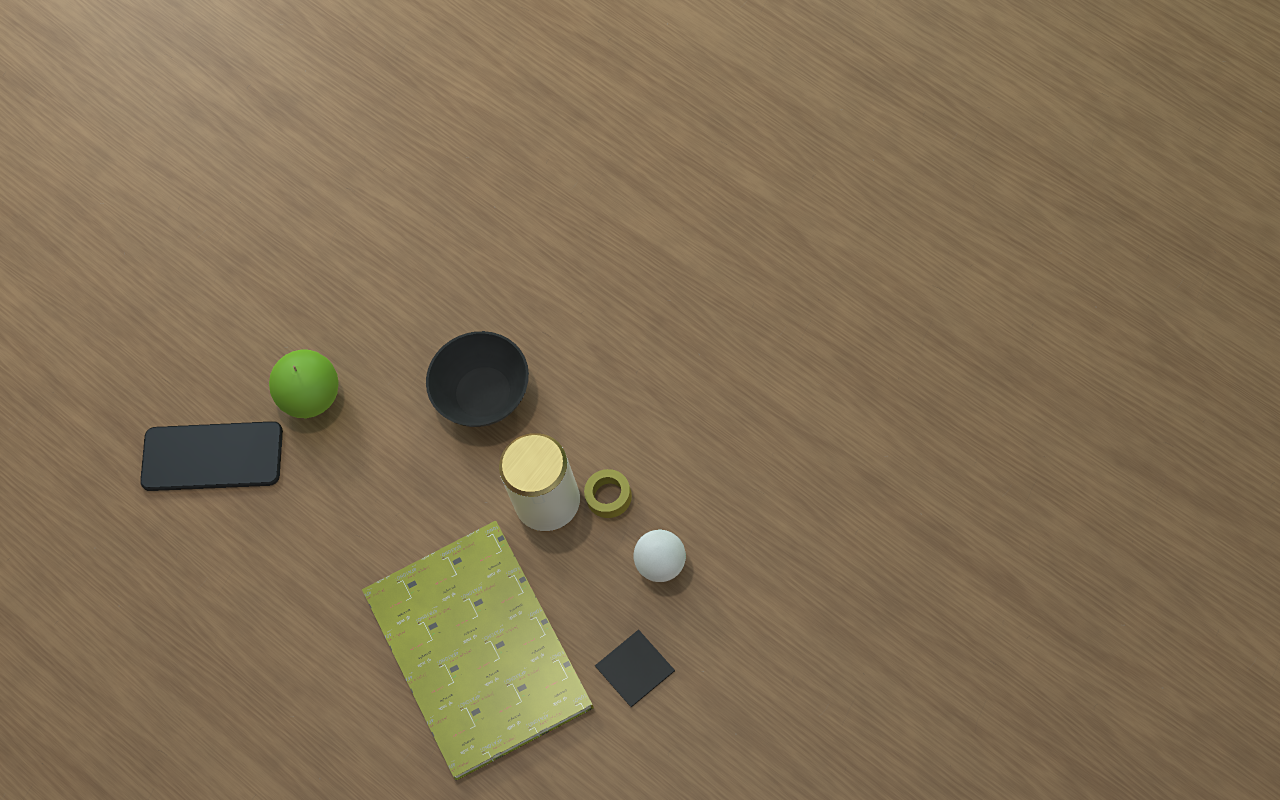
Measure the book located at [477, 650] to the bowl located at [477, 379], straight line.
About 1.1ft.
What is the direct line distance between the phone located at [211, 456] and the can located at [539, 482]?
About 1.4ft.
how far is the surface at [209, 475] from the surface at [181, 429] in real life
About 0.2ft.
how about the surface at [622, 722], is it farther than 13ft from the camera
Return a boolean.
False
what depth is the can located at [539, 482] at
About 8.5ft.
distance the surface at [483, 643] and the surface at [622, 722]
About 0.6ft.
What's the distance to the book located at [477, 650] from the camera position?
About 8.6ft.
